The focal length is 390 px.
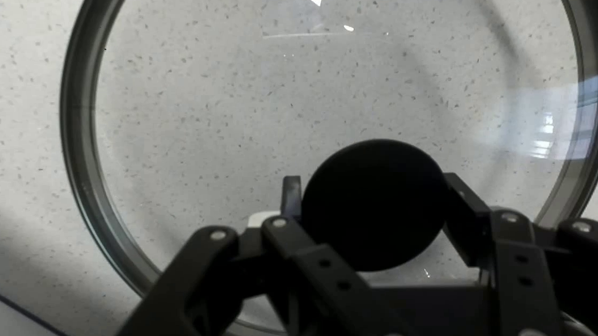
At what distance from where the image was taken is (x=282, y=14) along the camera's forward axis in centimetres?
23.8

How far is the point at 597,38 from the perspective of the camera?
0.193m

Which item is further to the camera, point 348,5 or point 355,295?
point 348,5

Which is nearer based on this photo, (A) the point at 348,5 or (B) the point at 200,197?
(A) the point at 348,5

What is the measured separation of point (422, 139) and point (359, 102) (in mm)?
54

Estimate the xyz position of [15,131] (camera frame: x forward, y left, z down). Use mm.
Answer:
(269, 196, -25)

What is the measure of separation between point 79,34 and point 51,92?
0.109 metres

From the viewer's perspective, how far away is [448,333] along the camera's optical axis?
0.081 m

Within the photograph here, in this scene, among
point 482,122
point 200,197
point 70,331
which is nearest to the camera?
point 482,122

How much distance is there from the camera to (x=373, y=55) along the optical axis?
0.820 ft

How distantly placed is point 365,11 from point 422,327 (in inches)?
7.99

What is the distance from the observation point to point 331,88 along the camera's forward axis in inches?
10.20

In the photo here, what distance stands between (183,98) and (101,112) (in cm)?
5.8

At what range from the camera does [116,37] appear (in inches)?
9.55

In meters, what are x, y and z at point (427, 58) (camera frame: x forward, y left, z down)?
(0.251, -0.084, -0.071)

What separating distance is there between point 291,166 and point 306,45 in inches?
3.41

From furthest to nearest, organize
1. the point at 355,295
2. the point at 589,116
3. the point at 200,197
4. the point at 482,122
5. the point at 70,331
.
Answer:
the point at 70,331 → the point at 200,197 → the point at 482,122 → the point at 589,116 → the point at 355,295

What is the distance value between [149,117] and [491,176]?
0.250m

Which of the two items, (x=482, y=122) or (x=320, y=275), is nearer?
(x=320, y=275)

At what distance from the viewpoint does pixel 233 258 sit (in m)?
0.113

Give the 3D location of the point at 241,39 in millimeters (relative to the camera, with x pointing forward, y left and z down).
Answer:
(244, 36, -82)

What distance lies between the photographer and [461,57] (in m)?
0.252

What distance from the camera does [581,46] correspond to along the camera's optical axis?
19.9 centimetres
